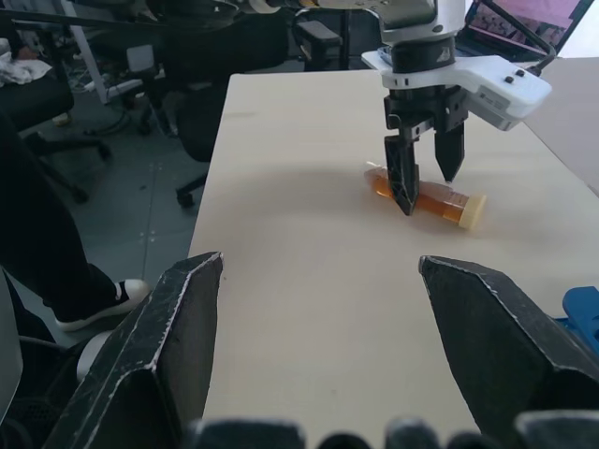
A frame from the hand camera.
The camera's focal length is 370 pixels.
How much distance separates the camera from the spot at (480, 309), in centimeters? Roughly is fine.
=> The depth is 7 cm.
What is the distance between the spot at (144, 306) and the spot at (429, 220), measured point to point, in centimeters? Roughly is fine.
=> roughly 32 cm
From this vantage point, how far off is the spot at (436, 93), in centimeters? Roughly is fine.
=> 29 cm or so.
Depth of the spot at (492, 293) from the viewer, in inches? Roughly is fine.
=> 3 in.
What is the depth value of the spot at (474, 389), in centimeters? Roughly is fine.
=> Approximately 8 cm.
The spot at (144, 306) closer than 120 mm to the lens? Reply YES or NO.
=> YES
